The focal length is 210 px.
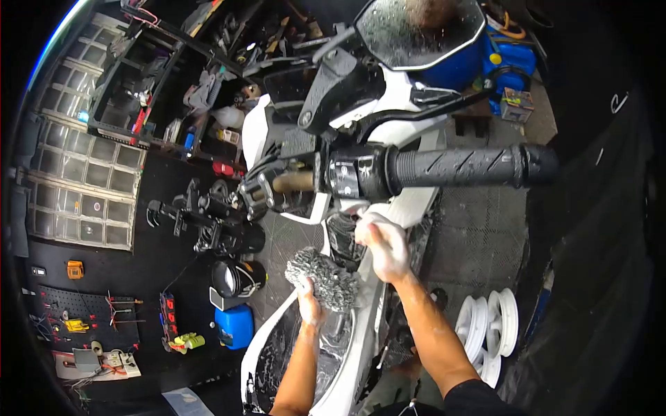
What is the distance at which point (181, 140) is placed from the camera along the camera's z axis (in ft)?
3.922

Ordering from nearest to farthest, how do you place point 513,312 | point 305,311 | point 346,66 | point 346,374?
point 346,66 → point 305,311 → point 346,374 → point 513,312

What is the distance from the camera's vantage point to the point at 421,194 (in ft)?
1.834

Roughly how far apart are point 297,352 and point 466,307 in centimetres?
99.1

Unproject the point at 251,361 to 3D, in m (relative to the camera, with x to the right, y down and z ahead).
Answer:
(-0.343, 0.637, 0.670)

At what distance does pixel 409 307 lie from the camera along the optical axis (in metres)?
0.327

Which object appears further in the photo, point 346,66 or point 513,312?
point 513,312

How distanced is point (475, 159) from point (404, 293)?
269 mm

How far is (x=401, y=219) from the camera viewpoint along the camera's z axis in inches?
23.35

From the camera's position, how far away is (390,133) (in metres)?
0.297

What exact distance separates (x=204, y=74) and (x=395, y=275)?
1683 millimetres

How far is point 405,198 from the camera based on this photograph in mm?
572

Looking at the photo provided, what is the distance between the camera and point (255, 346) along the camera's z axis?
0.698 meters

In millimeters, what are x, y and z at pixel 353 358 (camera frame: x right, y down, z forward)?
(67, 502, 588)

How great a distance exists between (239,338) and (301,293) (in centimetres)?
175.4

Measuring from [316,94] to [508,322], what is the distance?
1.117 m

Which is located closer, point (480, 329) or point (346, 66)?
point (346, 66)

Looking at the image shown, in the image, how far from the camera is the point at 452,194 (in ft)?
3.681

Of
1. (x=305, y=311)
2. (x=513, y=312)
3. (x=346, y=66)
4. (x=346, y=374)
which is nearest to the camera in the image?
(x=346, y=66)

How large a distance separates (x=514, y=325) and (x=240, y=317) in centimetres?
199.0

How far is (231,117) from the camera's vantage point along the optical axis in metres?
1.470

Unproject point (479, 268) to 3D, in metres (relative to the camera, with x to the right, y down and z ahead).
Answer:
(0.866, 0.360, 1.025)

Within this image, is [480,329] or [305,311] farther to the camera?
[480,329]
